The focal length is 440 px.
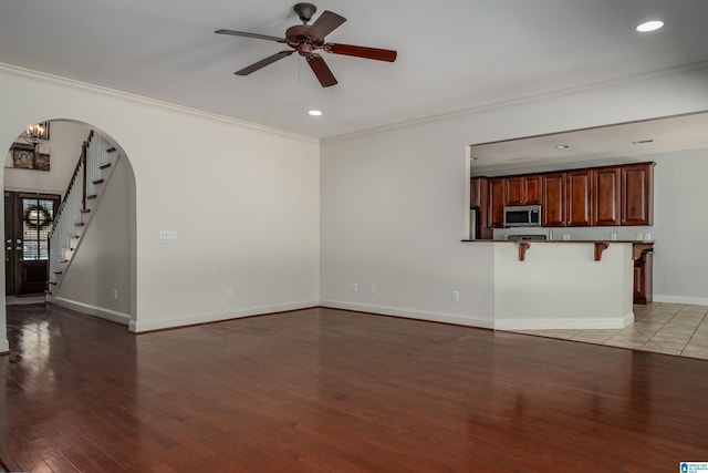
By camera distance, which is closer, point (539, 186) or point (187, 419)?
point (187, 419)

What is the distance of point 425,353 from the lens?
419 centimetres

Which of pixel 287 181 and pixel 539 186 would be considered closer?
pixel 287 181

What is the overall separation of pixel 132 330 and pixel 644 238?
8041 millimetres

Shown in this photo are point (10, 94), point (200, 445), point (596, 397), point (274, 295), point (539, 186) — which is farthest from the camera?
point (539, 186)

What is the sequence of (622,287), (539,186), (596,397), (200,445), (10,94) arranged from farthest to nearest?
(539,186)
(622,287)
(10,94)
(596,397)
(200,445)

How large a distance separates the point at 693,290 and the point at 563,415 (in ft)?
20.1

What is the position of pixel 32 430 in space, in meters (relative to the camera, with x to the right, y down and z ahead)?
(-1.85, 1.11, 2.52)

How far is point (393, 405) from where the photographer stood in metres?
2.87

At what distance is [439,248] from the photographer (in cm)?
576

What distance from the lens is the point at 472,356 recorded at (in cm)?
410

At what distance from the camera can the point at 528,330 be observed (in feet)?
17.0

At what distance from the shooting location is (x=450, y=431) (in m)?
2.50

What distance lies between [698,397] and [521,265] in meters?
2.40

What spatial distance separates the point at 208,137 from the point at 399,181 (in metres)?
2.64

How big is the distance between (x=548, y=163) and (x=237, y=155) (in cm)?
580

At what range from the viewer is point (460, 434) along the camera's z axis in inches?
96.6

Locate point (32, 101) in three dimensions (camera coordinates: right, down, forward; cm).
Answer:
(-316, -133, 430)

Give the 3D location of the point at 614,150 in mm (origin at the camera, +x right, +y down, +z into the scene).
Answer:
(4400, -1457, 7402)

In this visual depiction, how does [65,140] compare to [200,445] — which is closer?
[200,445]

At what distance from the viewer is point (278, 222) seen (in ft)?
21.6

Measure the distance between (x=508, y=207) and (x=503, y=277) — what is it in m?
3.74

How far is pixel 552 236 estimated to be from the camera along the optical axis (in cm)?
846
